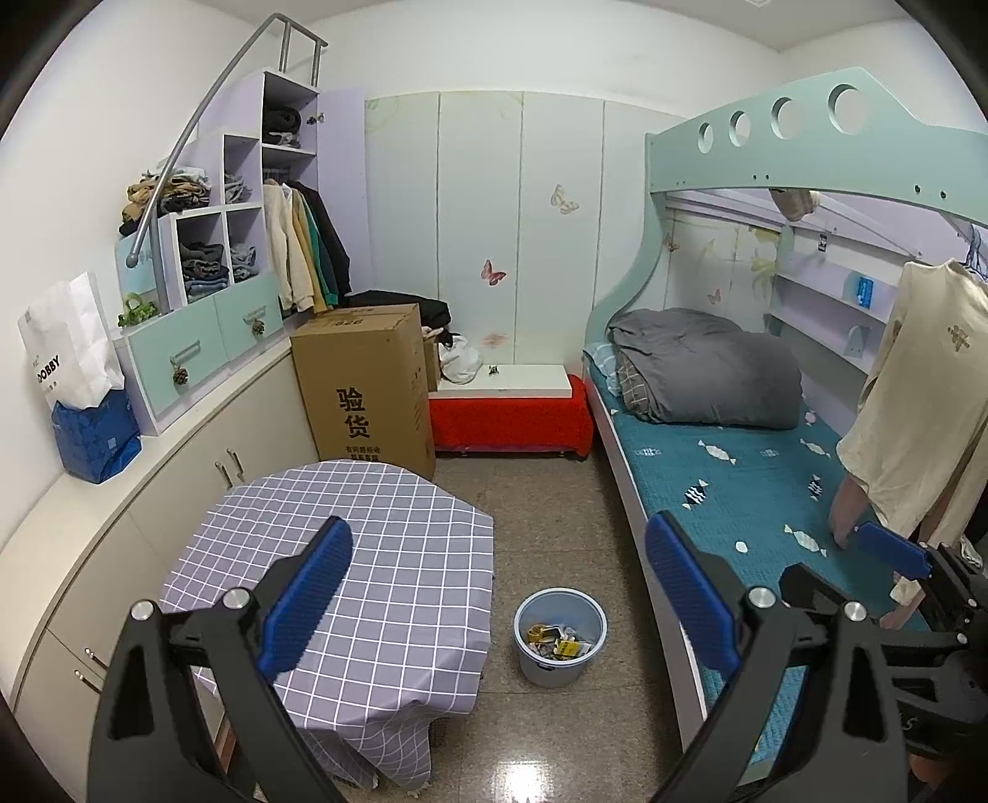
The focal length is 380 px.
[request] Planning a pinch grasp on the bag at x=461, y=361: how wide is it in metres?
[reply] 0.21
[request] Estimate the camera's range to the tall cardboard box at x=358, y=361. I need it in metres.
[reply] 1.28
